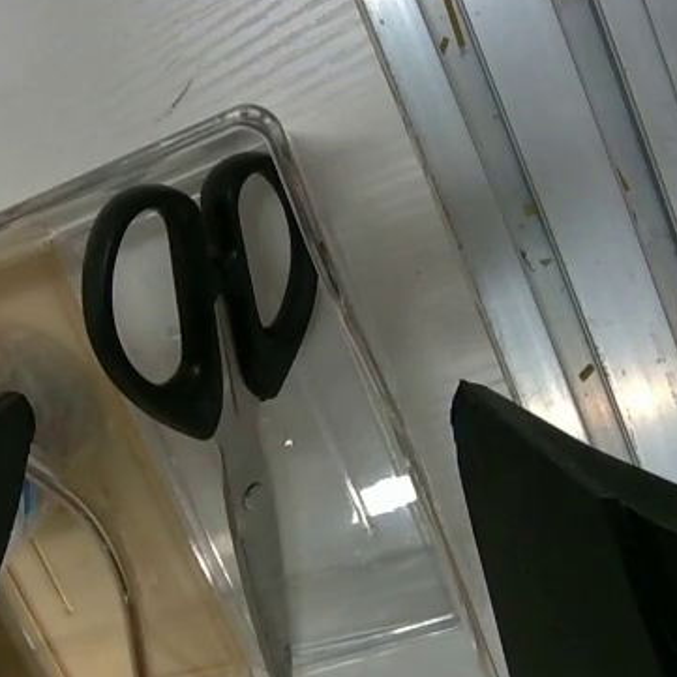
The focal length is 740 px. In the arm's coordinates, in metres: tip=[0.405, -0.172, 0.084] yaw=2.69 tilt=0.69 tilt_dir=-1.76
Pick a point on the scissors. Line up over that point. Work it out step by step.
Scissors: at (235, 359)
Where the gripper would land: (279, 351)
Gap right in the picture ≈ -0.012 m
Gap up in the picture ≈ -0.003 m
Picture right, in the arm's axes = (cos(yaw), sin(yaw)) = (cos(2.69), sin(2.69)) = (-0.900, 0.436)
Picture up, in the arm's axes = (-sin(yaw), cos(yaw)) = (-0.436, -0.900)
Move = gap right × picture right + gap up × picture up = -0.012 × (-0.900, 0.436) + (-0.003) × (-0.436, -0.900) = (0.012, -0.003) m
Goal = tip + move = (0.405, -0.172) + (0.012, -0.003) = (0.417, -0.175) m
Distance to move = √(0.012² + (-0.003)²) = 0.012 m
Lined up already (within 0.02 m)? 0.012 < 0.02, so yes
